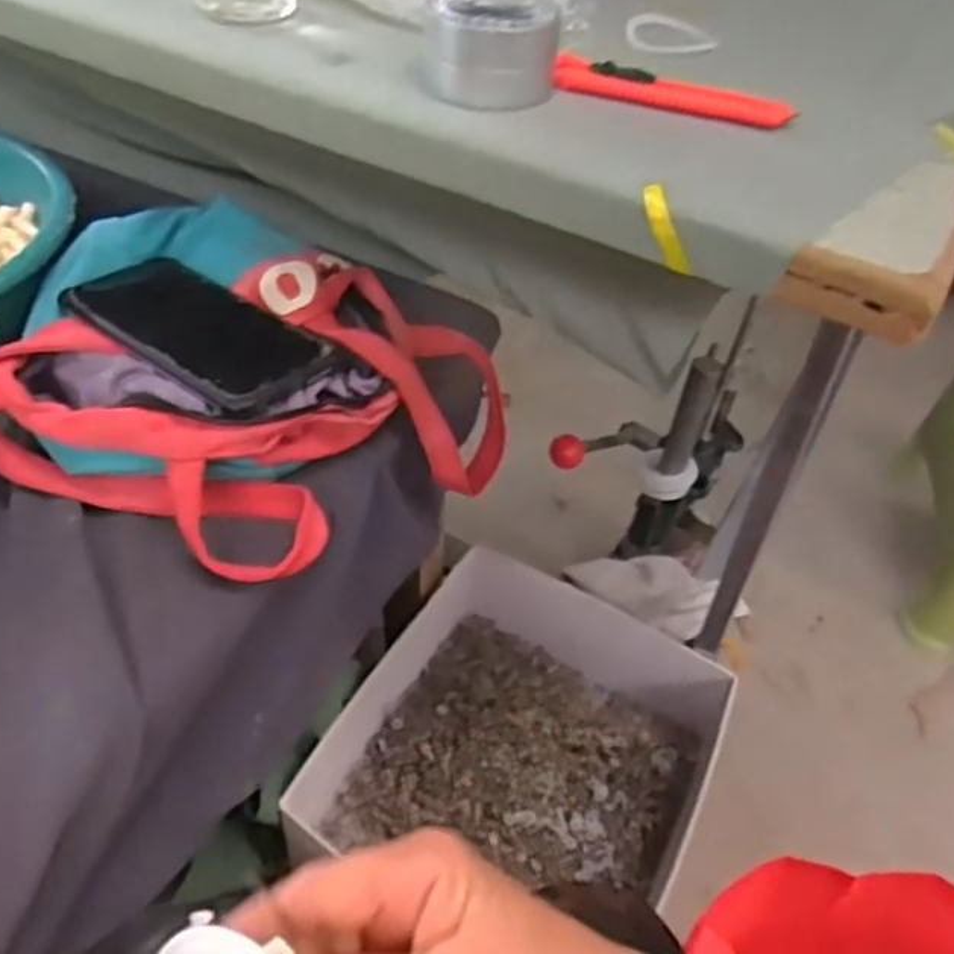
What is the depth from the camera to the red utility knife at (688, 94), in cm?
45.9
